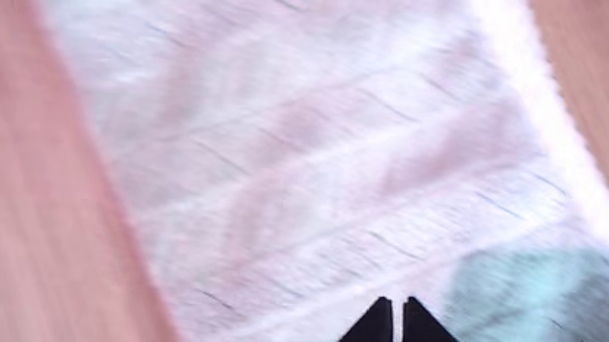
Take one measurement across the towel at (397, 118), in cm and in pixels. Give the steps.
Physical size ≈ 14.0 cm
Edges: (134, 232), (545, 55)
Size in pixels = sqrt((545 - 134)^2 + (232 - 55)^2) = 447 px
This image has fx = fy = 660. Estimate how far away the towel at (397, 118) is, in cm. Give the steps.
Distance from the camera = focal length * physical size / size in pixels = 660 * 14.0 / 447 = 20.7 cm
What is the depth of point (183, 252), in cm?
20.7
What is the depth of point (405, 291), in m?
0.204
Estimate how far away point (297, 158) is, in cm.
20.5
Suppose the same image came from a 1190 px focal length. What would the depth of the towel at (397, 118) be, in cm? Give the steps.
Distance from the camera = focal length * physical size / size in pixels = 1190 * 14.0 / 447 = 37.3 cm
